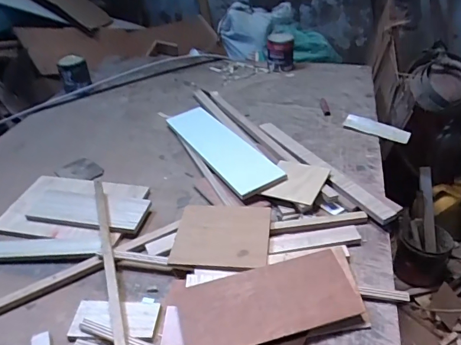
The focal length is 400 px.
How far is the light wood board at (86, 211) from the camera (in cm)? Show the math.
Endpoints: (30, 205), (145, 217)
True span: about 28.6 cm
Span in the image = sqrt((145 - 30)^2 + (217 - 205)^2) = 116 px
Distance from the camera = focal length * true span / span in the image = 400 * 28.6 / 116 = 98.6 cm
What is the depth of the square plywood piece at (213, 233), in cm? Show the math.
Endpoints: (175, 237), (269, 240)
True span: about 20.3 cm
Span in the image = sqrt((269 - 175)^2 + (240 - 237)^2) = 94 px
Distance from the camera = focal length * true span / span in the image = 400 * 20.3 / 94 = 86.4 cm
